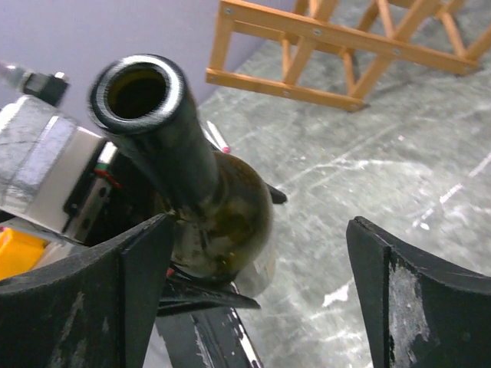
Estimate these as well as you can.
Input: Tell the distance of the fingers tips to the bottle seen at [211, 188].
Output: About 2.7 centimetres
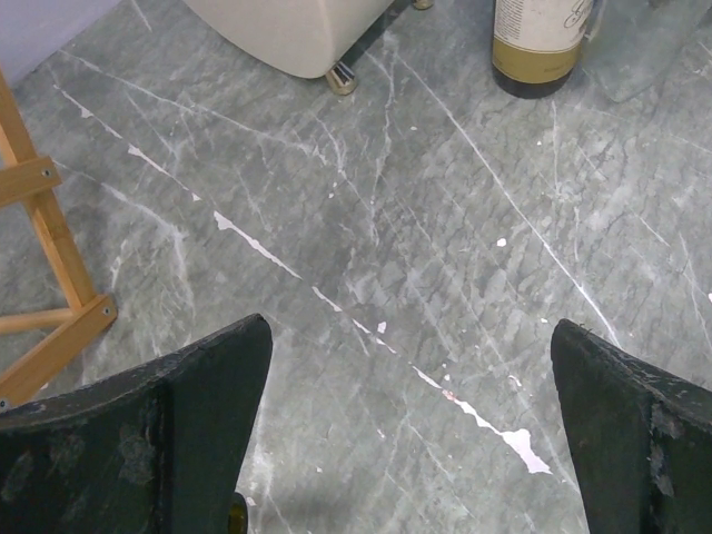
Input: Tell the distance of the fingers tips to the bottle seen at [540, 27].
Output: About 29.1 centimetres
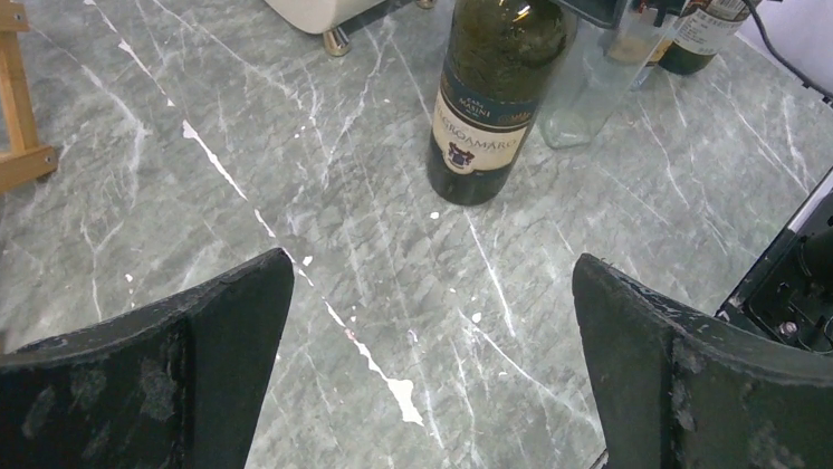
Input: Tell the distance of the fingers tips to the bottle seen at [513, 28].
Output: About 17.1 centimetres
